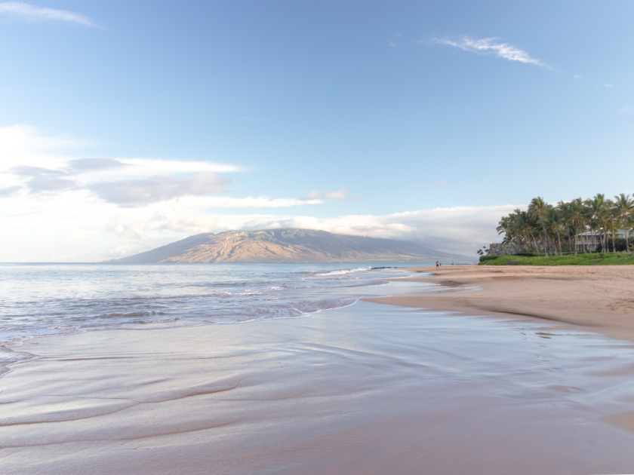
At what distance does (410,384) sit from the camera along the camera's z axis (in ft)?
15.9

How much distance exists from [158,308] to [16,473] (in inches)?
529

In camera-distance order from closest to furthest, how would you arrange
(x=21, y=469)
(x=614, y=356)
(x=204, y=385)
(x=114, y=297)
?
1. (x=21, y=469)
2. (x=204, y=385)
3. (x=614, y=356)
4. (x=114, y=297)

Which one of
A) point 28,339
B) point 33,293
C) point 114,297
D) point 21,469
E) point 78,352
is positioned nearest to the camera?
point 21,469

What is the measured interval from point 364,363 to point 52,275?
6992 cm

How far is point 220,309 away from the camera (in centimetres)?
1510

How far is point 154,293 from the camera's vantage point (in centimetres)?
2477

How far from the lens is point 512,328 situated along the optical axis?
909 cm

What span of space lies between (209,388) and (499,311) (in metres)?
10.3

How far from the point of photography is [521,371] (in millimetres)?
5258

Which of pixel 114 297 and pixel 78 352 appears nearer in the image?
pixel 78 352

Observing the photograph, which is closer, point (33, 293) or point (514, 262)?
point (33, 293)

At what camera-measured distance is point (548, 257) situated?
6675 centimetres

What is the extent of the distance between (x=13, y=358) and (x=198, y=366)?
3462 mm

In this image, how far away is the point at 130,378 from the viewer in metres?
5.41

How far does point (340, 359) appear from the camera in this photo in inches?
250

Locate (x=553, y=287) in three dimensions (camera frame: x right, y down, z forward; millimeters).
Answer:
(11026, 2339, 18828)

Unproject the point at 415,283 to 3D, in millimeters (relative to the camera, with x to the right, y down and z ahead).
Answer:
(8075, 3744, 33125)

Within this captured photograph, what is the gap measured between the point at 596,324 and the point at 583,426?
7010mm

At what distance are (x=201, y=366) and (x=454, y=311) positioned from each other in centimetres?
934

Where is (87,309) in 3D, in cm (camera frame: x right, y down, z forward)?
(-879, 277, 1550)

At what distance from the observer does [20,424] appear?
12.4ft

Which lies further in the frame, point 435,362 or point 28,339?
point 28,339
